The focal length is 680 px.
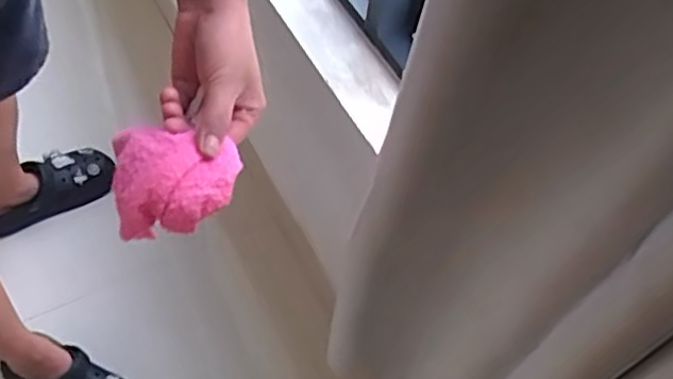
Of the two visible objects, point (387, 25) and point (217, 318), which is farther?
point (217, 318)

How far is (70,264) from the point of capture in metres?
1.381

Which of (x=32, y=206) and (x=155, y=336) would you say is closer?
(x=32, y=206)

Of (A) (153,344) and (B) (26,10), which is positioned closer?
(B) (26,10)

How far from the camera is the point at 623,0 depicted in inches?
18.28

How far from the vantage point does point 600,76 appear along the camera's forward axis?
510 mm

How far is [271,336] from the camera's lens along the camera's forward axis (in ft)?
4.195

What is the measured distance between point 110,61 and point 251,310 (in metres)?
1.506

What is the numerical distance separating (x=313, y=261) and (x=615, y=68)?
0.760 meters

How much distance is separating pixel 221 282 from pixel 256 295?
15.3 cm

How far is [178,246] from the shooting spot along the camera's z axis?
4.719ft

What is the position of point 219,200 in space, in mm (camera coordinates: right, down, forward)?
(-83, 8, 480)

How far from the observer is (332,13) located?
2.922ft

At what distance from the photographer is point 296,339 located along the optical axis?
48.63 inches

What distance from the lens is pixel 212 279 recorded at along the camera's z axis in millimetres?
1428

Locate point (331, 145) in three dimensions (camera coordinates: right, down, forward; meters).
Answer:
(-0.007, -0.058, 0.885)

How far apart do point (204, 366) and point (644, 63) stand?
110.1cm

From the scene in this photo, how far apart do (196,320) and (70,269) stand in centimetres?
27.7

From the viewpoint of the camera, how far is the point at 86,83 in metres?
2.472

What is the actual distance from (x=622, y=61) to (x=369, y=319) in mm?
534

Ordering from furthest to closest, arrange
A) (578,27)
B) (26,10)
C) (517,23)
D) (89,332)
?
(89,332), (26,10), (578,27), (517,23)

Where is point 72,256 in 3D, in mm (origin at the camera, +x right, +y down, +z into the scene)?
(-543, 137, 1386)

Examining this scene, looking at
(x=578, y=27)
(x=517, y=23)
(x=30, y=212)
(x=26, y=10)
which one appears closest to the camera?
(x=517, y=23)
